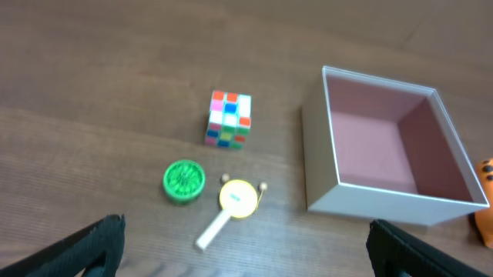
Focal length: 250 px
### Given that the matt white cardboard container at <389, 171> won't move, must the colourful cube at <229, 120> go left or right to reach it?
right

### Is the green round toy at <183, 179> outside the sphere of radius 60cm centered on the gripper fingertips? Write 1 for yes and 0 for no.
0

### Determine whether the colourful cube at <229, 120> is down or up from the green round toy at <183, 179> in the image.
up

